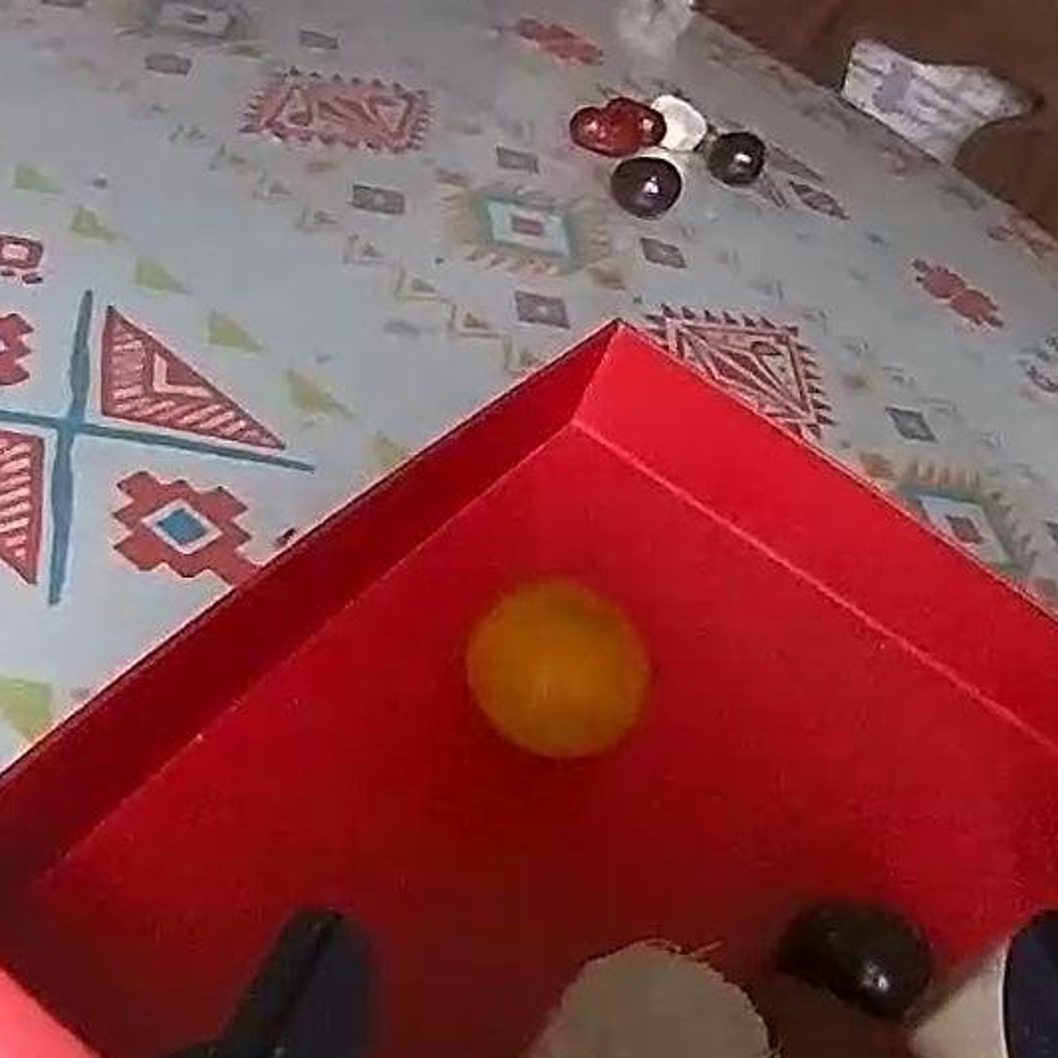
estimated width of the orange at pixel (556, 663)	4 cm
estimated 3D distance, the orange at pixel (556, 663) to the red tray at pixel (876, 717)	11 cm
